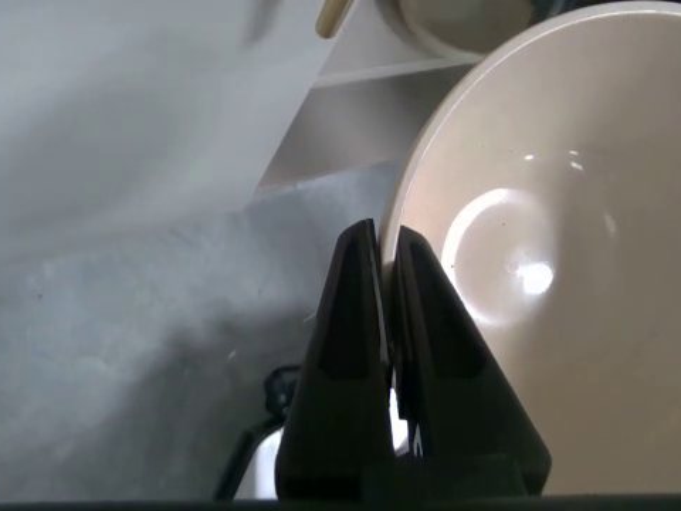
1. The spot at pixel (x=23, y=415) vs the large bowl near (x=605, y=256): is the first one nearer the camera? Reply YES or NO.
NO
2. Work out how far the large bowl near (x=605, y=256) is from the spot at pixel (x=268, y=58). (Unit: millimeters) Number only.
220
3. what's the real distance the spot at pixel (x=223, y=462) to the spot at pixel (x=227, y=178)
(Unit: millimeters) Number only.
446
